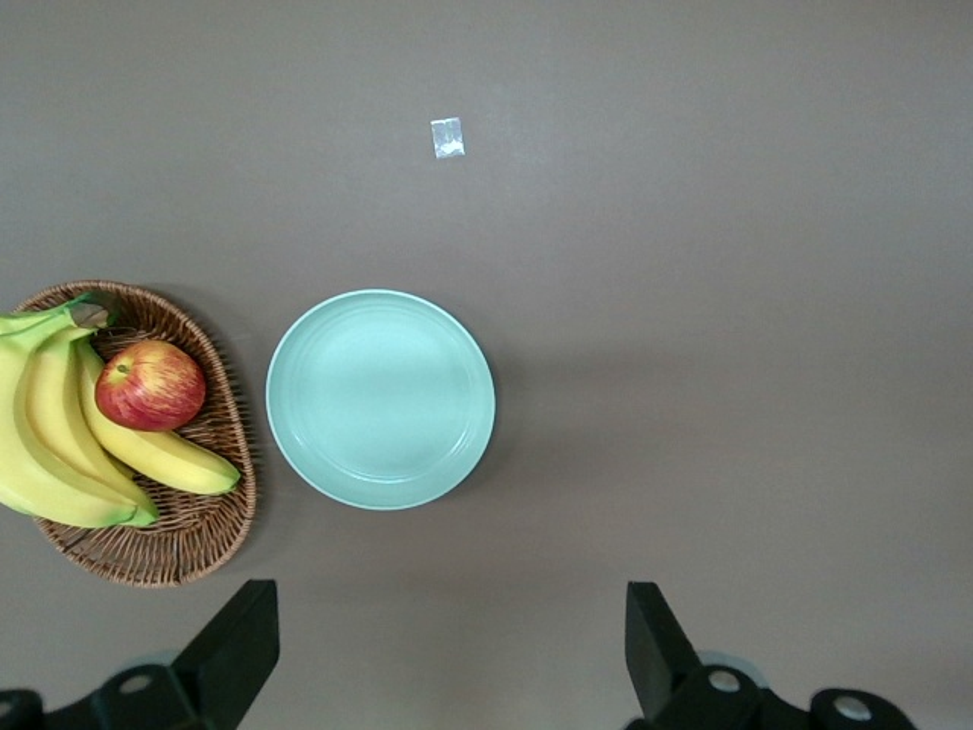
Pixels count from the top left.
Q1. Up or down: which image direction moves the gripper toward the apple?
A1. up

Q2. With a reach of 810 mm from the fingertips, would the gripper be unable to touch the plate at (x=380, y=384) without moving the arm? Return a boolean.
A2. false

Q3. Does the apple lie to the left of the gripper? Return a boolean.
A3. true

